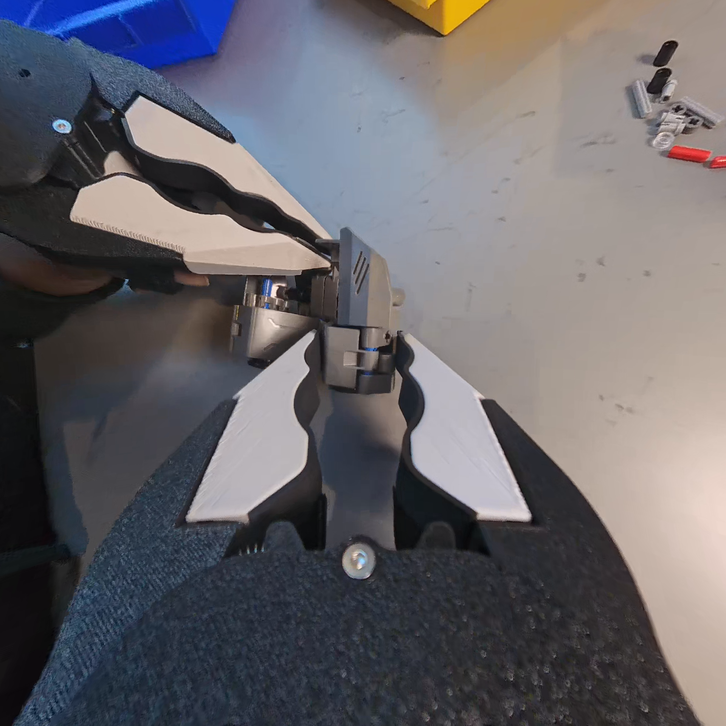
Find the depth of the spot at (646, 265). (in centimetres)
about 14.9 centimetres
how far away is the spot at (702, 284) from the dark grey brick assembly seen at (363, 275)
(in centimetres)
about 15.8 centimetres
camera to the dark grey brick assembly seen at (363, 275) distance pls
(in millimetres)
about 125 millimetres
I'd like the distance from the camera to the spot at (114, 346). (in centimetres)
about 23.1 centimetres
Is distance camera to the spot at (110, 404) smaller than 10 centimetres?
nope
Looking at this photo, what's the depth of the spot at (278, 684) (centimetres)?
about 3.9 centimetres
